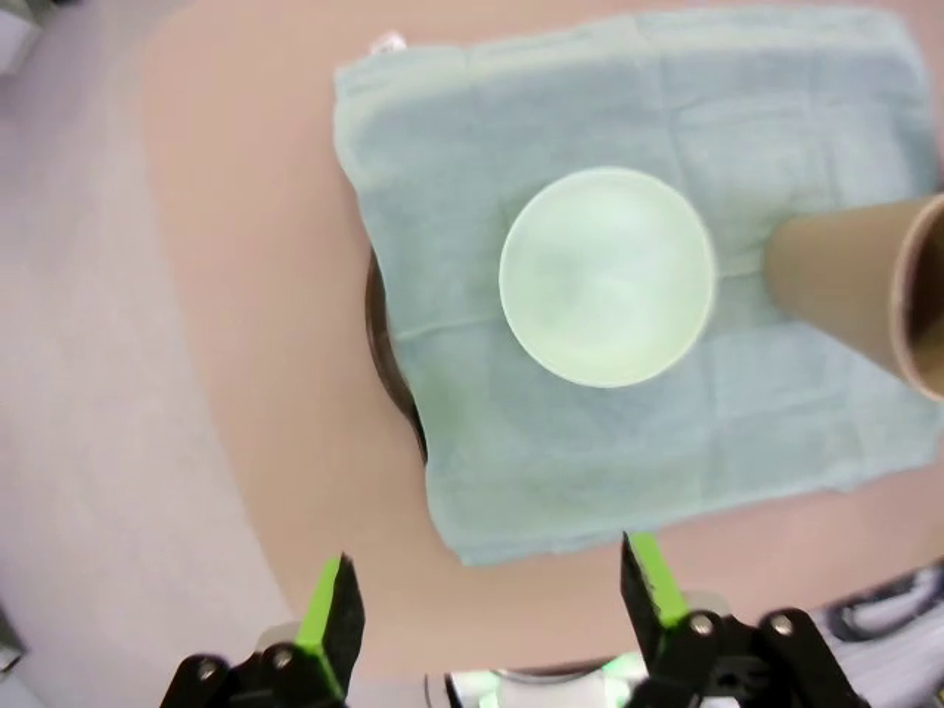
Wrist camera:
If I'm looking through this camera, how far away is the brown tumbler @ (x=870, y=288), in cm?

16.8 cm.

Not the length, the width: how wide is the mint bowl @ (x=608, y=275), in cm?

12.4 cm.

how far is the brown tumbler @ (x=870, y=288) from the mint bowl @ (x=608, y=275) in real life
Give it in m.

0.159 m.

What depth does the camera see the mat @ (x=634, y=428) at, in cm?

33.9 cm.

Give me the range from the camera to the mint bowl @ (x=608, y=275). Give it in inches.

12.0 in.

